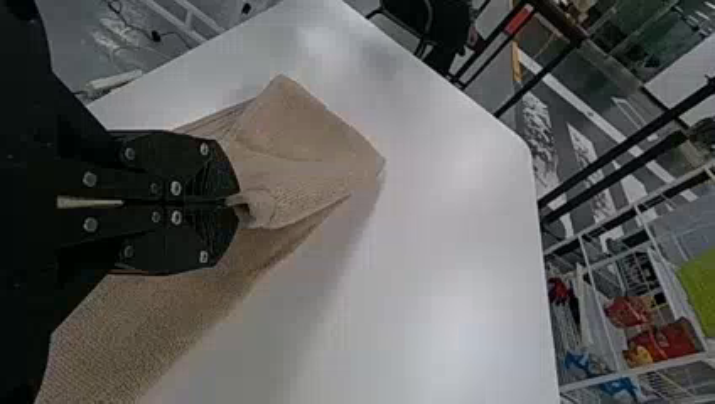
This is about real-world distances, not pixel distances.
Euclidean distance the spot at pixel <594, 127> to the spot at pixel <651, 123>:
12 feet
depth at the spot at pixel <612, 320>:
5 feet
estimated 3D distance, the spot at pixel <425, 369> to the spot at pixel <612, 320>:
5 feet
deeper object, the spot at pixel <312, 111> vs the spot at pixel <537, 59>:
the spot at pixel <537, 59>
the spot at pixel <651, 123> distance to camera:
6 feet
